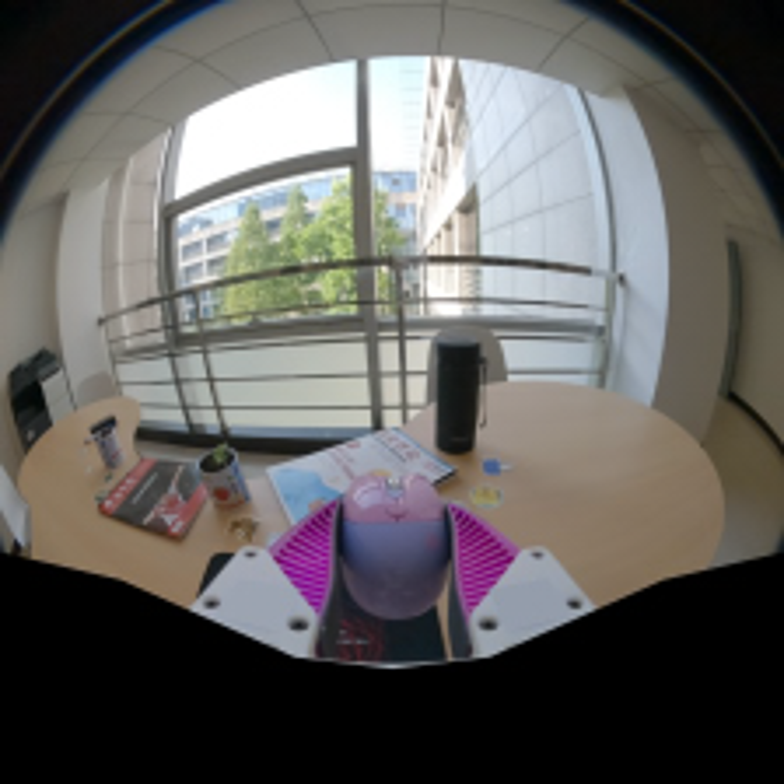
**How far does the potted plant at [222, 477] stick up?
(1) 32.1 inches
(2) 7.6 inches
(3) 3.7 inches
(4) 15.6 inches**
(3) 3.7 inches

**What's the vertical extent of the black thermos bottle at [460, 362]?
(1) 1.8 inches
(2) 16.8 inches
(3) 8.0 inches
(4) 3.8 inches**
(3) 8.0 inches

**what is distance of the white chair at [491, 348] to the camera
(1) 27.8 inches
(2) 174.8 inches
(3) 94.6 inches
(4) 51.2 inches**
(4) 51.2 inches

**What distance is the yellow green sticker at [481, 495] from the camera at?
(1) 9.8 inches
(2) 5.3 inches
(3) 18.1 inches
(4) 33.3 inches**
(3) 18.1 inches

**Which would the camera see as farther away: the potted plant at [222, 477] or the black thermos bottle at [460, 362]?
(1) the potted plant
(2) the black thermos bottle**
(2) the black thermos bottle

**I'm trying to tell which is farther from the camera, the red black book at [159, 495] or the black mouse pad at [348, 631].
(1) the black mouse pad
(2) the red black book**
(2) the red black book

